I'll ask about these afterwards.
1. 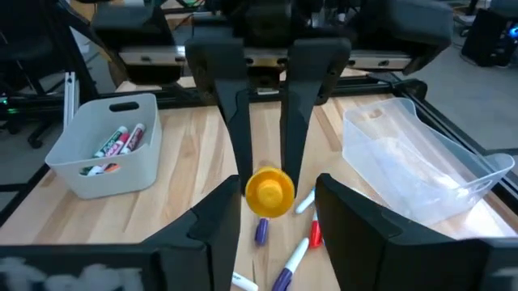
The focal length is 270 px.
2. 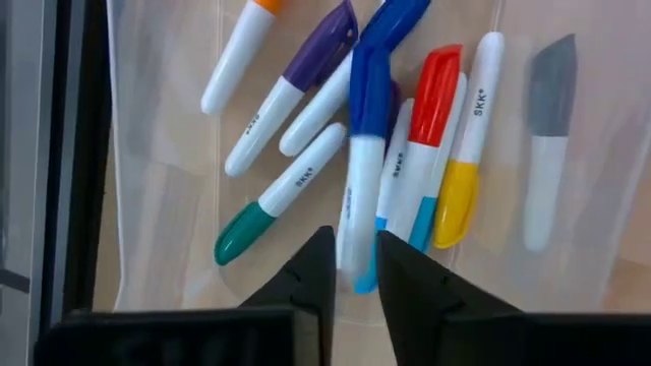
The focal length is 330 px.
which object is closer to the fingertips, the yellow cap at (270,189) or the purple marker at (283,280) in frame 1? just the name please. yellow cap
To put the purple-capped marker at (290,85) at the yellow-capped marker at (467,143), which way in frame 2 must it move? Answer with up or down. down
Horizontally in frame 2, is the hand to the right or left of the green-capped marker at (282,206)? right
